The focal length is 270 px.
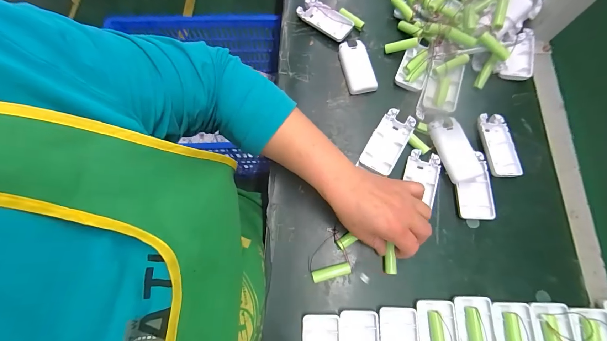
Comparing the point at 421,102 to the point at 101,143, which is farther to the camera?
the point at 421,102

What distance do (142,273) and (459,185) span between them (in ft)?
1.217

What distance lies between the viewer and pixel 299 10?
0.454 m

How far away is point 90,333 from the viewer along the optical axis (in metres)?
0.166

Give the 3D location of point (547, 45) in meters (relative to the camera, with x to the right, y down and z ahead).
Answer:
(0.394, -0.202, 0.437)

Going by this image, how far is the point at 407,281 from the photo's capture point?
0.347 metres

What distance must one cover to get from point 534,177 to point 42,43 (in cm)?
54.7

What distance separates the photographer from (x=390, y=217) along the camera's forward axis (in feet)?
0.957

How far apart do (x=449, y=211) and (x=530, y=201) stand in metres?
0.113

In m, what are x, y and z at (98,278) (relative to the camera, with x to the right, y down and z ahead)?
(-0.132, 0.070, 0.175)

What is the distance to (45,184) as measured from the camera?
6.26 inches

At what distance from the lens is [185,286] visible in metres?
0.205

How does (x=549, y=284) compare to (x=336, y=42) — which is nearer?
(x=549, y=284)

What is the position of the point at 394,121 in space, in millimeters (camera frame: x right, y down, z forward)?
(130, -70, 388)

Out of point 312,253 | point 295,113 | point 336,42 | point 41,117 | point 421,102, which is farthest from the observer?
point 336,42

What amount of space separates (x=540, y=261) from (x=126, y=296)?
0.461m

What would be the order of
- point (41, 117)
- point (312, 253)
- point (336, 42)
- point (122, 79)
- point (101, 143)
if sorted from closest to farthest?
point (41, 117) → point (101, 143) → point (122, 79) → point (312, 253) → point (336, 42)

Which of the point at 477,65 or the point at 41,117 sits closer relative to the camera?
the point at 41,117

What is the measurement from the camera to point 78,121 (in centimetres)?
17.5

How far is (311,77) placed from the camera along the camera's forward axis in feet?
1.421

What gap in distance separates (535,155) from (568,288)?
17.8 centimetres

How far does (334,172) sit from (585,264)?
35.5 centimetres

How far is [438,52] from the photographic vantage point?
0.409 m
